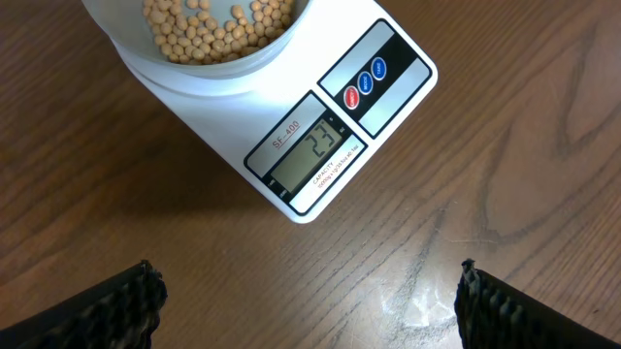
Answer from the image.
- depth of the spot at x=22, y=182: 216 mm
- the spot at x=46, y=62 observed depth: 223 mm
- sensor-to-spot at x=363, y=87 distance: 219 mm
